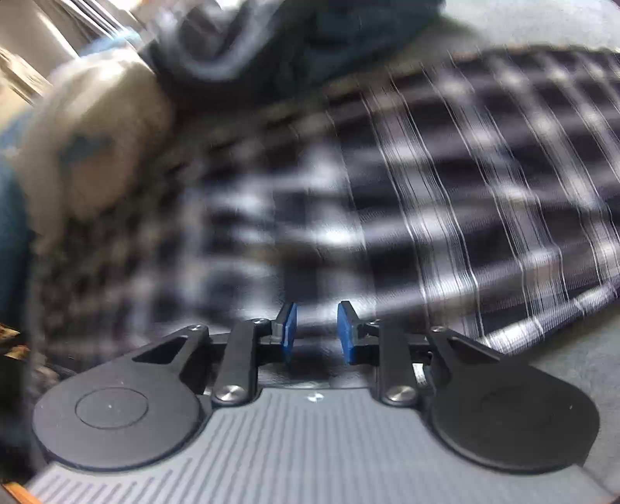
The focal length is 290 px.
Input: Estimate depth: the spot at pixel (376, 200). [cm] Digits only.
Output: 18.2
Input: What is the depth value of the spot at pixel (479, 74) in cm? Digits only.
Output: 18.4
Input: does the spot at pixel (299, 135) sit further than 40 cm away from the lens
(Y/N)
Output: N
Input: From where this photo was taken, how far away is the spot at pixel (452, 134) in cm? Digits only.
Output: 17.6
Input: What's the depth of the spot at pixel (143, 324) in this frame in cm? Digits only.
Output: 22.0
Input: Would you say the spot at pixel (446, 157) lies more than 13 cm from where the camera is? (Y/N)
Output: Y
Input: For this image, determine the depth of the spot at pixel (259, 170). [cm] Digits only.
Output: 22.5
